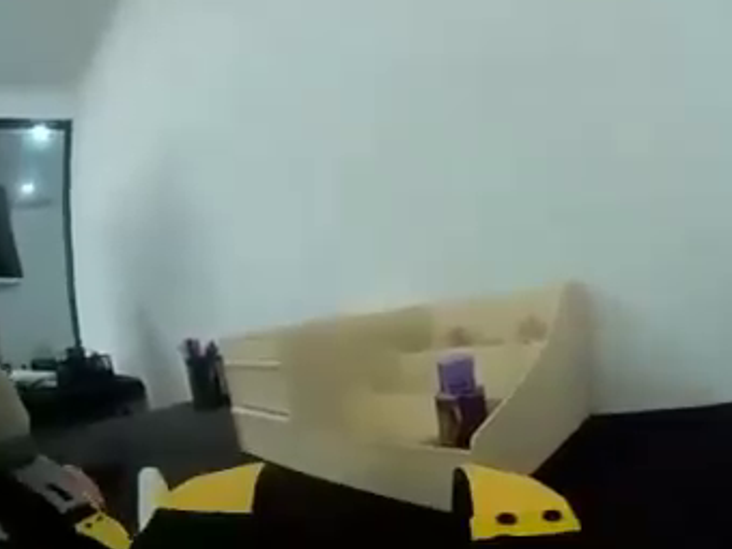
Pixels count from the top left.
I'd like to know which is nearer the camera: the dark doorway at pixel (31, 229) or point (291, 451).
Point (291, 451).
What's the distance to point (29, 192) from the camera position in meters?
About 2.16 metres.
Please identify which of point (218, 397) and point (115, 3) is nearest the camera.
Point (218, 397).
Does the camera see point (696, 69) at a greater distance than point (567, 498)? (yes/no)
Yes.
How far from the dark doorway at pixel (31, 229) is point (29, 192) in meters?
About 0.23 metres.
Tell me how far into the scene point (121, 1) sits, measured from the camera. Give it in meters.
About 1.58 metres.
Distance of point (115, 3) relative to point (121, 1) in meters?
About 0.06 metres.
